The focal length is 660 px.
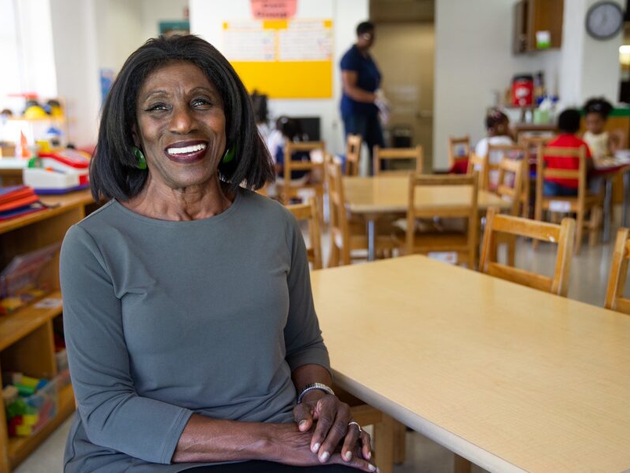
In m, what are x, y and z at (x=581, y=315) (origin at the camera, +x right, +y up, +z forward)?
(0.70, -0.21, 1.73)

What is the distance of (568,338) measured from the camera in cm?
158

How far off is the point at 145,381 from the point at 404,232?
9.72ft

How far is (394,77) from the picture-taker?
11.3 m

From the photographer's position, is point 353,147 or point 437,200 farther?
point 353,147

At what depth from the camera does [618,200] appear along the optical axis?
7486mm

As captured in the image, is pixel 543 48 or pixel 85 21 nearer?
pixel 85 21

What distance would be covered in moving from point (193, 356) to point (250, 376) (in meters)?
0.12

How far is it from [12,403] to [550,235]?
198 cm

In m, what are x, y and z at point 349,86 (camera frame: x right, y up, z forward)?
(0.32, 1.41, 6.25)

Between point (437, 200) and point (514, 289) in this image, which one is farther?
point (437, 200)

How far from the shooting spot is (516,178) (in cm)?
376

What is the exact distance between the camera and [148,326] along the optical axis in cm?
121

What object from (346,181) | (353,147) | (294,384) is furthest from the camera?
(353,147)

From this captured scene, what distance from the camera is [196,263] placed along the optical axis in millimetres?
1278

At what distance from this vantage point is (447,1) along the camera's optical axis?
970 centimetres

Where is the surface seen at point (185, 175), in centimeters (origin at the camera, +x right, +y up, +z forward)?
(-26, 12, 135)

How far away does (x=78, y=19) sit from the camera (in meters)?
6.42

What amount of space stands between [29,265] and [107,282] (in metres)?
1.72

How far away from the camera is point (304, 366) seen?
4.74 feet

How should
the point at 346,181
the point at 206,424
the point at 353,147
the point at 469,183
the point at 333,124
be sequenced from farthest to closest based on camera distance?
the point at 333,124 > the point at 353,147 > the point at 346,181 > the point at 469,183 > the point at 206,424

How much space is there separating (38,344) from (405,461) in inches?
60.4

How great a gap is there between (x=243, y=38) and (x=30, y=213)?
548 centimetres
